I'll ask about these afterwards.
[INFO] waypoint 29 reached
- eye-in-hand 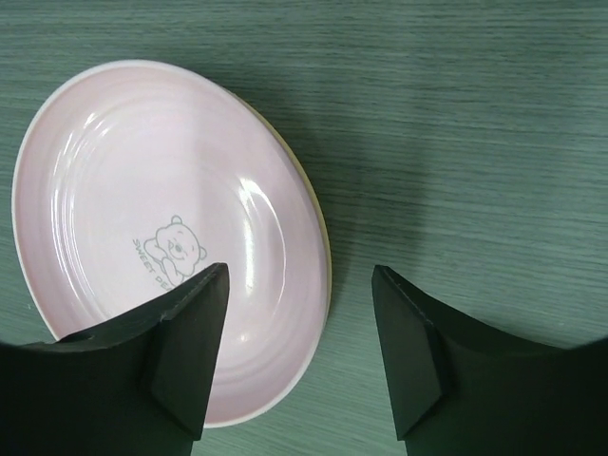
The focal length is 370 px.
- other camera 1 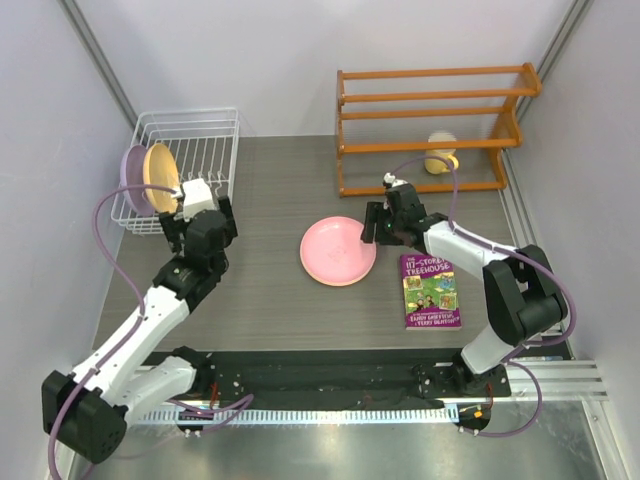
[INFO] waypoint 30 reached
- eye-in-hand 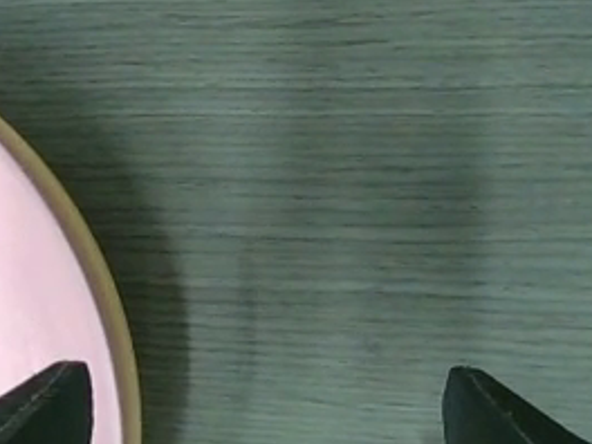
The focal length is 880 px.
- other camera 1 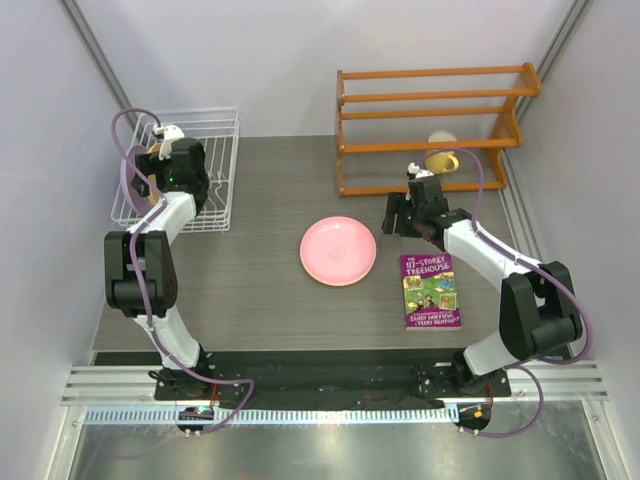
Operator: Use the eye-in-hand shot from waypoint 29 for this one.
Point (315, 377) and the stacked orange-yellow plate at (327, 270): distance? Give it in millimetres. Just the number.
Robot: 86
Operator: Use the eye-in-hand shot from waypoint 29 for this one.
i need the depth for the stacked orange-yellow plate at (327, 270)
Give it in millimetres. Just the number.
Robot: 171
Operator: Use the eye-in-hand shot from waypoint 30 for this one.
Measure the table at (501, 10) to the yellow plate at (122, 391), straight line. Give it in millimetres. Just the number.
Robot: 129
